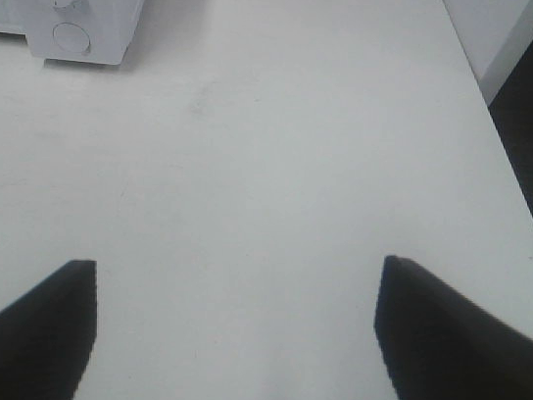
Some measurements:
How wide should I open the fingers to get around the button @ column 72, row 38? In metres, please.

0.035 metres

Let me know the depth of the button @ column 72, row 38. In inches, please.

19.3 inches

